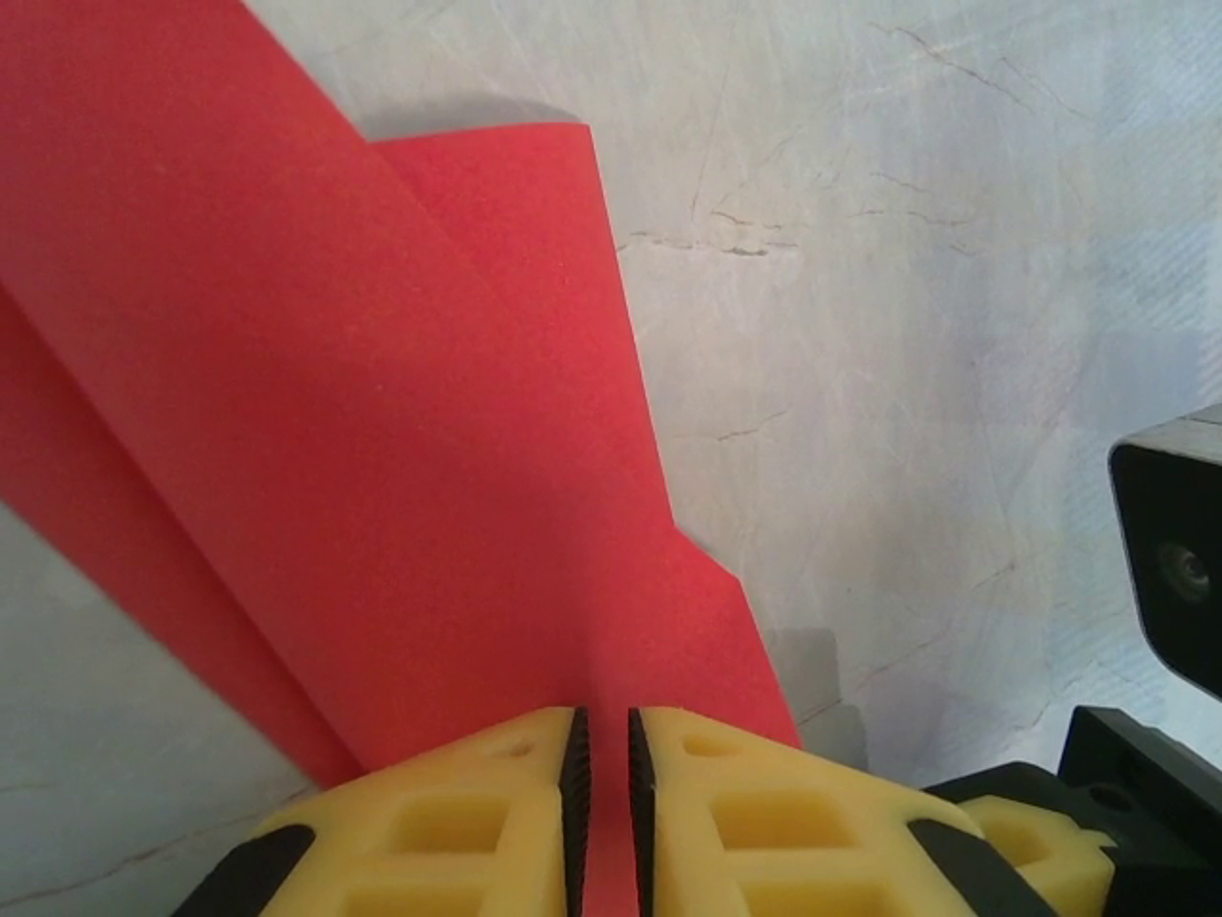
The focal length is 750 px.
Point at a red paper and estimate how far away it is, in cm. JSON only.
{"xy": [396, 440], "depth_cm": 7.7}
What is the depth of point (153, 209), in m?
0.061
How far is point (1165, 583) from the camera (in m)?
0.117
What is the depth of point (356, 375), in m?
0.073
